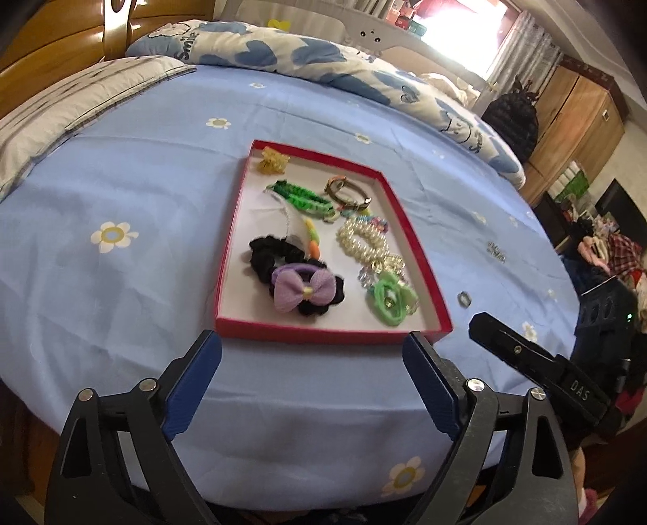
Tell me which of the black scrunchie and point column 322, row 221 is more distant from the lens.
Point column 322, row 221 is more distant.
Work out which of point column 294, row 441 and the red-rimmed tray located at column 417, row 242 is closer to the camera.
Point column 294, row 441 is in front.
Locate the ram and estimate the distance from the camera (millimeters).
I don't see the ram anywhere in the frame.
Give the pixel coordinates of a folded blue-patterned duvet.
column 303, row 57
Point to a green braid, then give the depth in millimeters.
column 301, row 198, 300 millimeters
